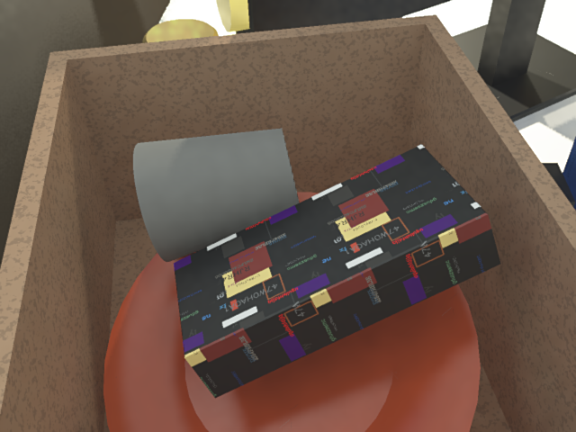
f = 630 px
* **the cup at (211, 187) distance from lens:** 37.7 centimetres
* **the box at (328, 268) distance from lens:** 33.5 centimetres
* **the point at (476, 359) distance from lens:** 37.5 centimetres
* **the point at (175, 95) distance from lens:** 49.9 centimetres
